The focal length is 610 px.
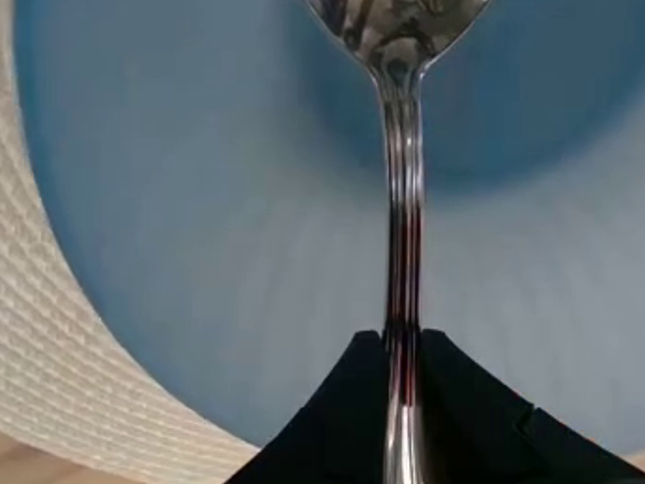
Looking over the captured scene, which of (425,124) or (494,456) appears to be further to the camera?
(425,124)

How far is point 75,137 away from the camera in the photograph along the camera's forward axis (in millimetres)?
151

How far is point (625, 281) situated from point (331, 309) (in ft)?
0.338

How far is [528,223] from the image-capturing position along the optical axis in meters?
0.186

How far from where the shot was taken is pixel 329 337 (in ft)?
0.673

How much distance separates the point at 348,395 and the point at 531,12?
0.111 m

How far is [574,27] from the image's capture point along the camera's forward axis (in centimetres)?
14.9

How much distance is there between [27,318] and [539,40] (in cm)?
16.2

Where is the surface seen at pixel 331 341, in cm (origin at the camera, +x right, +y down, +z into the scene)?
(0.3, 3.4, 20.6)

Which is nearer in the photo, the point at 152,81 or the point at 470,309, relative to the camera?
the point at 152,81

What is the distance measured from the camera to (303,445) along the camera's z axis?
0.215 ft

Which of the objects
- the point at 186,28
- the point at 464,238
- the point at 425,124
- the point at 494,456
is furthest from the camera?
the point at 464,238

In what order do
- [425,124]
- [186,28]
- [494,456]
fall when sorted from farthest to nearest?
[425,124] → [186,28] → [494,456]

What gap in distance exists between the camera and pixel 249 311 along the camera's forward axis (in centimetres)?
19.4

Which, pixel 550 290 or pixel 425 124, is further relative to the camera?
pixel 550 290

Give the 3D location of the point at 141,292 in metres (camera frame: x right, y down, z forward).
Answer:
(-0.054, 0.015, 0.183)

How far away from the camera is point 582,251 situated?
0.642 ft

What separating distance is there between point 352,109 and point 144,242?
68mm

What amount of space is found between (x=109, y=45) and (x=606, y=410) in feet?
0.761

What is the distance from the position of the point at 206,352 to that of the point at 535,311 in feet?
0.374

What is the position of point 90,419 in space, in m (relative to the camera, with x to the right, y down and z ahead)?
(-0.080, 0.062, 0.212)

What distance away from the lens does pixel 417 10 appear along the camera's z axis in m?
0.092

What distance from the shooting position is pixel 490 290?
0.201m
